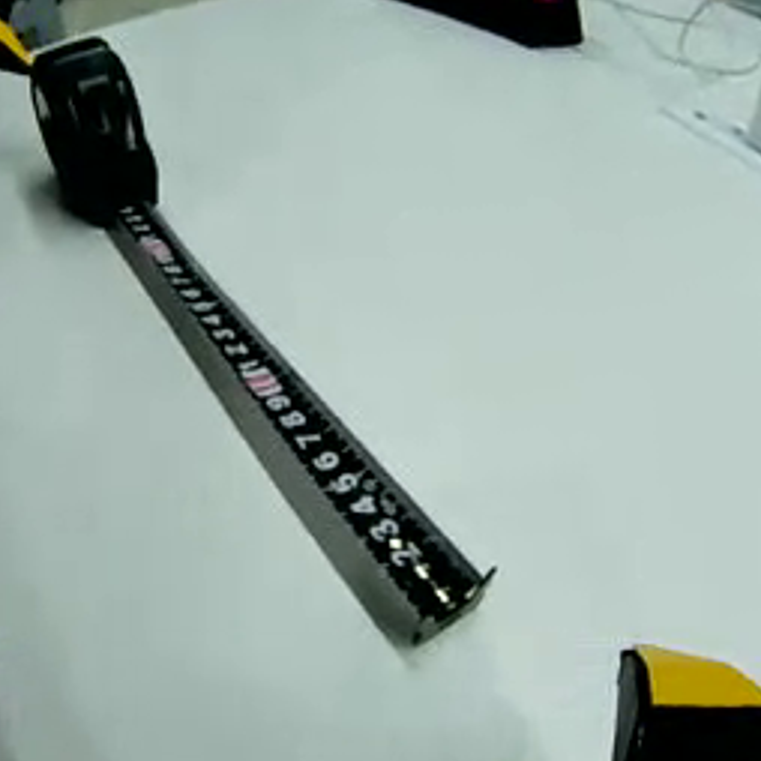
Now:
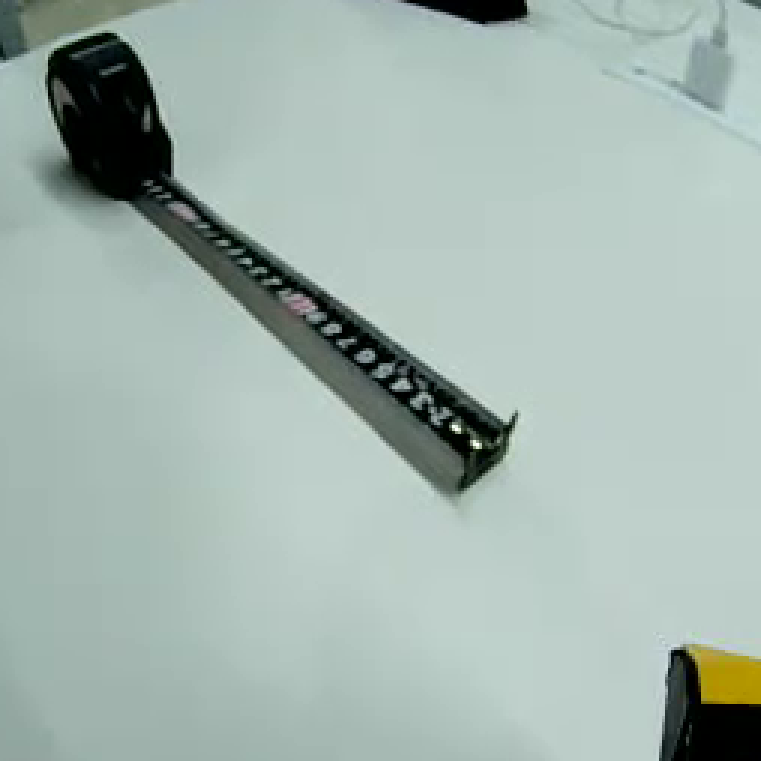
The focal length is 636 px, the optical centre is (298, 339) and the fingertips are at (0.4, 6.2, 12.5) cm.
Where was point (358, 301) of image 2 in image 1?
[330, 384]
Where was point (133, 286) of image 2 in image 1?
[85, 335]
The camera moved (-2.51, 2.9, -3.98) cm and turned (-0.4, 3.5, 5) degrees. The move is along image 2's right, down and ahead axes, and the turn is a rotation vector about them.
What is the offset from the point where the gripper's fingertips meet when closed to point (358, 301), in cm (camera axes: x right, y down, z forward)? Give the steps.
Match in image 1: (330, 384)
Lens distortion: small
With the camera's turn undone = (330, 384) rotated by (0.4, -3.5, -5) degrees = (295, 378)
Parallax in y = 378 - 301 = 77 px
Pixels from centre = 378 - 339 = 39 px
Depth = (focal length * move down - pixels from centre * move ahead) / parallax = (636 * 2.9 - 39 * (-3.98)) / 77 = (1844.4 - (-155.22)) / 77 = 1999.62 / 77 = 26.0 cm
Right of the camera = (x - centre x) * depth / focal length = (358 - 298) * 26.0 / 636 = 2.5 cm
Down from the camera = (y - centre y) * depth / focal length = (301 - 339) * 26.0 / 636 = -1.6 cm
From the fingertips = (right, down, depth) - fingertips = (2.5, -1.6, 26.0) - (0.4, 6.2, 12.5) = (2.1, -7.8, 13.5) cm
Between the fingers? no
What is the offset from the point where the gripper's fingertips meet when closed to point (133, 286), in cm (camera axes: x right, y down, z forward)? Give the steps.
Match in image 1: (85, 335)
Lens distortion: small
With the camera's turn undone = (85, 335) rotated by (0.4, -3.5, -5) degrees = (41, 351)
Parallax in x = 41 - 133 = -92 px
Pixels from centre = 41 - 298 = -257 px
Depth = (focal length * move right - pixels from centre * move ahead) / parallax = (636 * (-2.51) - (-257) * (-3.98)) / (-92) = (-1596.36 - 1022.86) / (-92) = -2619.22 / (-92) = 28.5 cm
Right of the camera: about -7.6 cm
Down from the camera: about -2.5 cm
From the fingertips = (right, down, depth) - fingertips = (-7.6, -2.5, 28.5) - (0.4, 6.2, 12.5) = (-8.0, -8.7, 16.0) cm
Between the fingers? no
